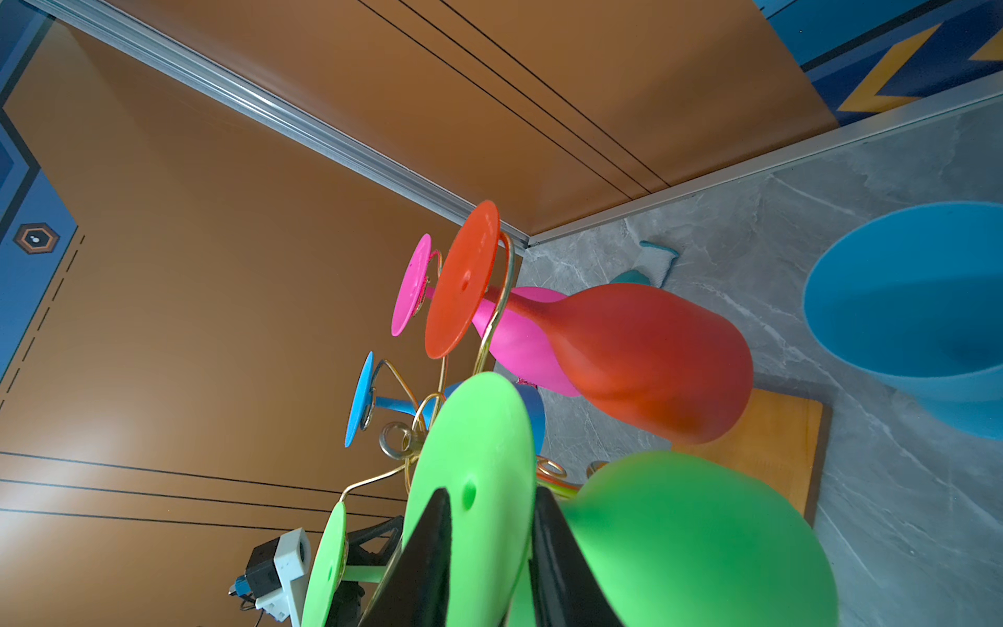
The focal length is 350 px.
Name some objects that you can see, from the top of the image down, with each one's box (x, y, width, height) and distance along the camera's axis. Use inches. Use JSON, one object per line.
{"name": "pink plastic wine glass", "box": [391, 234, 189, 163], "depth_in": 10.8}
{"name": "wooden board", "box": [673, 389, 155, 133], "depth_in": 12.1}

